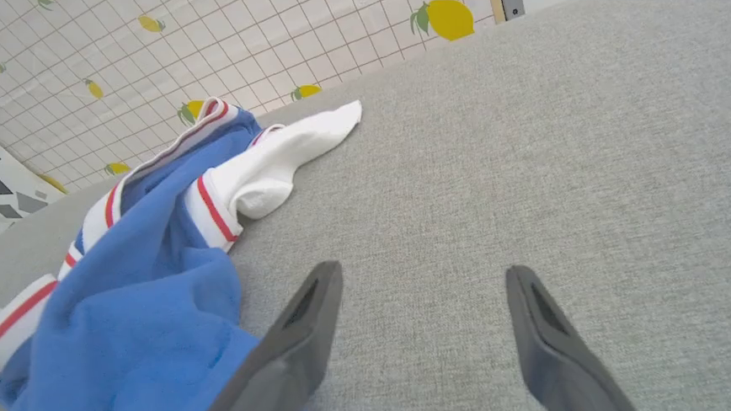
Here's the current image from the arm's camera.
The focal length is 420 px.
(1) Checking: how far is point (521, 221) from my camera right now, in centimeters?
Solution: Looks like 17.9 centimeters.
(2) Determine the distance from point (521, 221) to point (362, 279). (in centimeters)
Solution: Around 7.8 centimeters.
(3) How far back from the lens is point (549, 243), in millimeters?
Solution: Roughly 164 millimeters.
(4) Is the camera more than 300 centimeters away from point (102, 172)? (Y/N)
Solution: N
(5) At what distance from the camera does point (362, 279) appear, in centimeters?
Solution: Estimated at 19.7 centimeters.
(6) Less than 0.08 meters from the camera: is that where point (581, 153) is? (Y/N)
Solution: N
